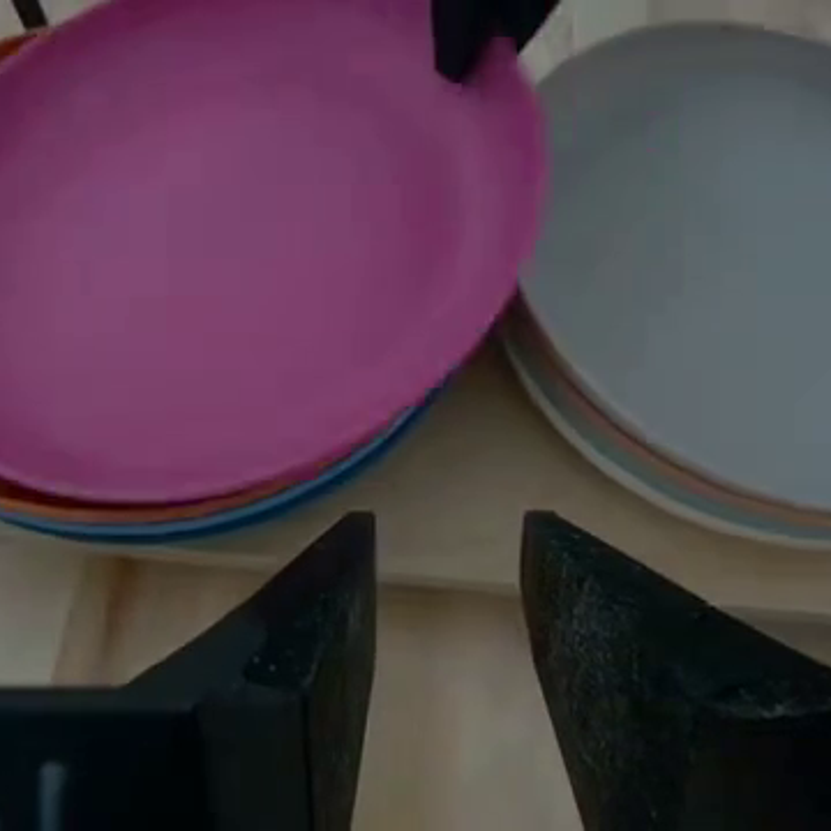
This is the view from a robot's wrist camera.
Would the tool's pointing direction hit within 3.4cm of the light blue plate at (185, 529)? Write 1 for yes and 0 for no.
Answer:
0
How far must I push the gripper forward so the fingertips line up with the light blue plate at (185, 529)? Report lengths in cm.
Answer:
About 7.5cm along the axis.
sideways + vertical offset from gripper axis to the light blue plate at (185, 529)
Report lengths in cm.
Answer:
It's 6.4cm left and 3.6cm down in the gripper's frame.
